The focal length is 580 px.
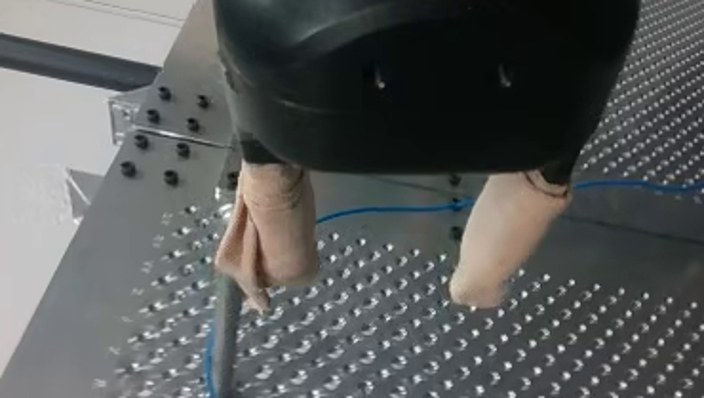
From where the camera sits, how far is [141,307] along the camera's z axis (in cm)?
34.3

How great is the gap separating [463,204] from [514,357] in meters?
0.13

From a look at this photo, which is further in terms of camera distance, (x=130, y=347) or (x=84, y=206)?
(x=84, y=206)

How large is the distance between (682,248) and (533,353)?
0.642ft

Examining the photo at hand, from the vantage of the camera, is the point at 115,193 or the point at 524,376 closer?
the point at 524,376

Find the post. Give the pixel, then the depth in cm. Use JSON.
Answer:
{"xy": [227, 343], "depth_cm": 26.1}

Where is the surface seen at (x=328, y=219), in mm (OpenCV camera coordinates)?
(-17, 15, 420)

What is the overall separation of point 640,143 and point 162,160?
0.45 metres

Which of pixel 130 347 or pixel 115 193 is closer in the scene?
pixel 130 347

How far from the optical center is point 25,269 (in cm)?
113.4

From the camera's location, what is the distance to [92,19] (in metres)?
1.64

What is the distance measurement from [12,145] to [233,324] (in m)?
1.31

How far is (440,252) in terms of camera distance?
0.42m

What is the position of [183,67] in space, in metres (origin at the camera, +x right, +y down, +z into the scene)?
(-0.145, -0.113, 0.507)

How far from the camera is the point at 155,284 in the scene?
13.97 inches

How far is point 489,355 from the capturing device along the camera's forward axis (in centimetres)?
36.8

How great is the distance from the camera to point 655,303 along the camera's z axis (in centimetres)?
42.8

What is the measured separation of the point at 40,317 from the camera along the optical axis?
0.33 m
